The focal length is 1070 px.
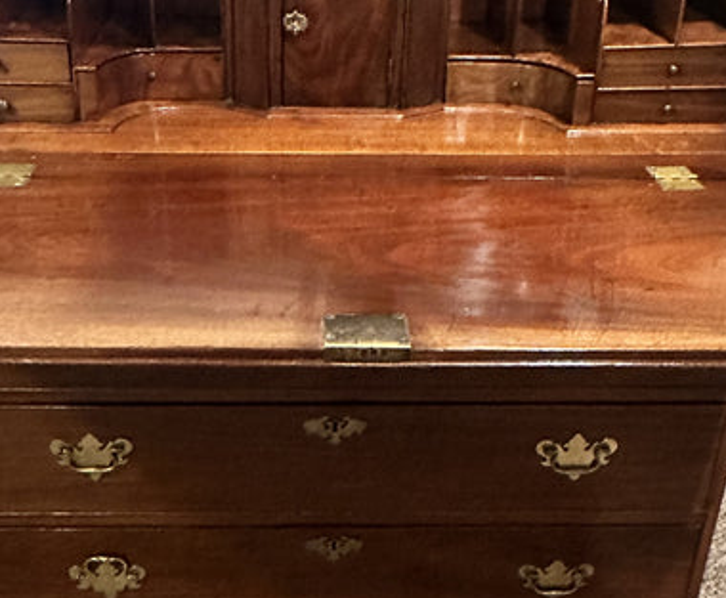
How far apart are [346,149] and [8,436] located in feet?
1.90

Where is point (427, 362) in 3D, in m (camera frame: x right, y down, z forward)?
(0.06, 0.06, 1.03)

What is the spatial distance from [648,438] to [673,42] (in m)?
0.55

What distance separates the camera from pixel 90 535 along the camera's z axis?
140cm

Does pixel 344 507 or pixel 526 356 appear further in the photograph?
pixel 344 507

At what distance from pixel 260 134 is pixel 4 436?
1.74 ft

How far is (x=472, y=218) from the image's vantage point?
1.29 m

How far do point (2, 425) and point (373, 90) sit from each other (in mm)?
689

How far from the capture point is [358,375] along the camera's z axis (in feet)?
4.24

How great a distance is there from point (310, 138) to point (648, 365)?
620mm

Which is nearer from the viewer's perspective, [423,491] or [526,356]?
[526,356]

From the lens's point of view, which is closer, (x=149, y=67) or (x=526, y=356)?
(x=526, y=356)

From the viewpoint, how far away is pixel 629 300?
1124 mm

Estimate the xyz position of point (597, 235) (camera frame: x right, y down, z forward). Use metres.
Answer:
(0.27, -0.07, 1.26)

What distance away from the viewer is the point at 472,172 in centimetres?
141

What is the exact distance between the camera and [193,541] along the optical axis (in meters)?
1.42

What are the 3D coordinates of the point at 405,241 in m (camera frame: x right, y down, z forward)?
(0.05, -0.07, 1.23)

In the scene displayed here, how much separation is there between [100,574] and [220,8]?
81 cm

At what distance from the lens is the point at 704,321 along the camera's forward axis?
109 cm

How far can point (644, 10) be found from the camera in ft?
5.18

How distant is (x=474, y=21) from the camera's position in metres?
1.63
